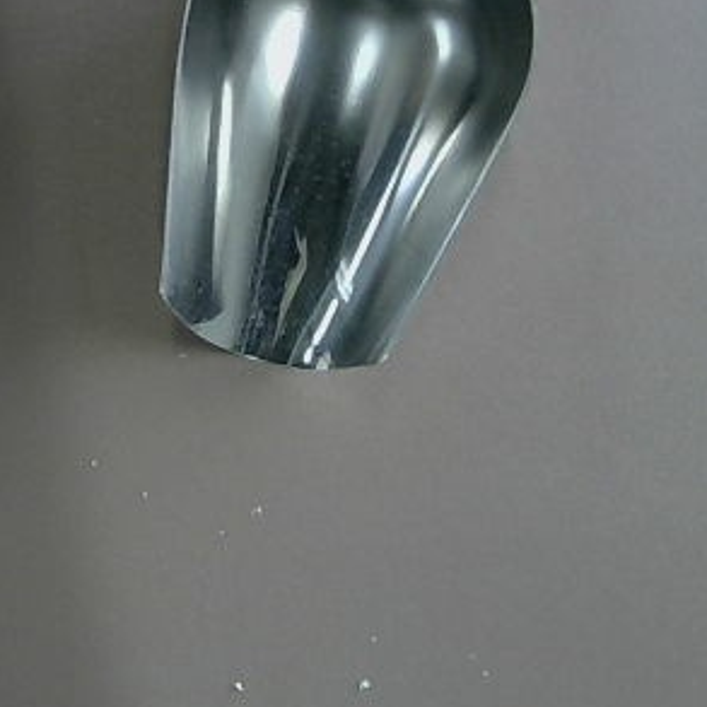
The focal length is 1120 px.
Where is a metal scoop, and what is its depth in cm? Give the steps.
Location: (336, 155)
Endpoints: (185, 2), (531, 40)
Apparent size = √((531 - 185)² + (40 - 2)²) = 348 px
Physical size ≈ 9.7 cm
Distance = focal length × physical size / apparent size = 1120 × 9.7 / 348 = 31.2 cm
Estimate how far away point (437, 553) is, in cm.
35.1
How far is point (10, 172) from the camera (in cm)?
34.7
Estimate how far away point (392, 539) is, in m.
0.35
